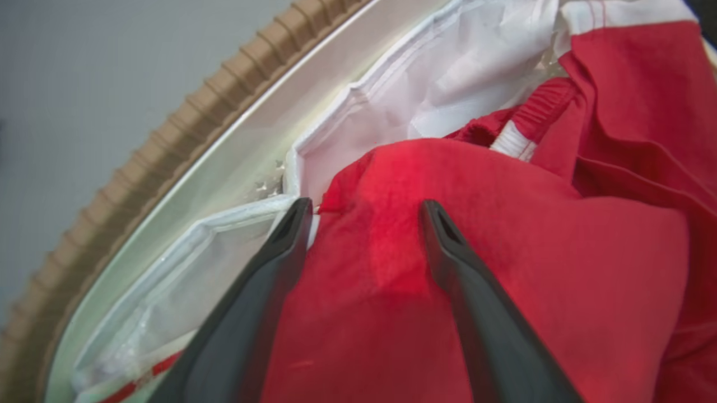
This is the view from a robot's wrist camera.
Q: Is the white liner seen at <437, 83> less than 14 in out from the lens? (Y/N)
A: Y
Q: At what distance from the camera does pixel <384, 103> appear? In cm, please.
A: The camera is 13.6 cm from pixel <384, 103>.
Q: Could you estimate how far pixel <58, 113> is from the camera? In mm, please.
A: Estimated at 217 mm.
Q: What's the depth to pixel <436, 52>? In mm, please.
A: The camera is 138 mm from pixel <436, 52>.
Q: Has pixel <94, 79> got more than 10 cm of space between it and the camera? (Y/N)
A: Y
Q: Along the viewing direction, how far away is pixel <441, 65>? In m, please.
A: I'd estimate 0.147 m.
